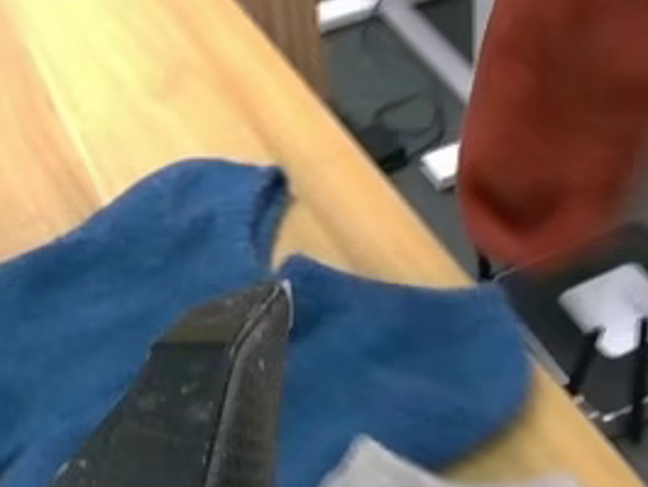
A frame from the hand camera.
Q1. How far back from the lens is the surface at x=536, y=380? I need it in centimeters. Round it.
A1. 30cm.

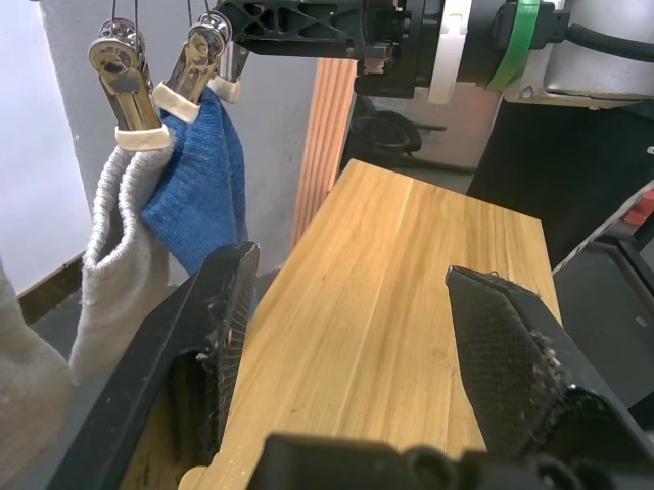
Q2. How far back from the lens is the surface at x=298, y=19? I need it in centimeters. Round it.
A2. 16cm.

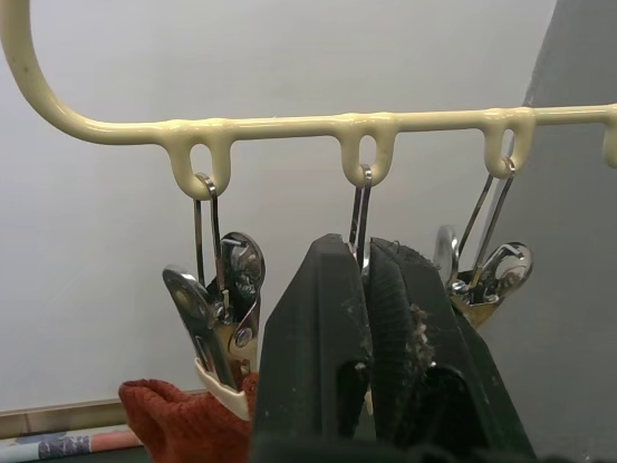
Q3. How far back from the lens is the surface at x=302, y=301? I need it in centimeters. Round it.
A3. 7cm.

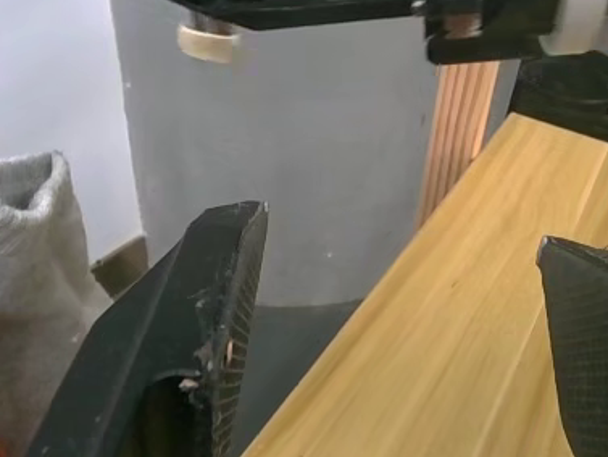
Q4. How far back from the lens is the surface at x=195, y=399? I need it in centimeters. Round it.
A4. 6cm.

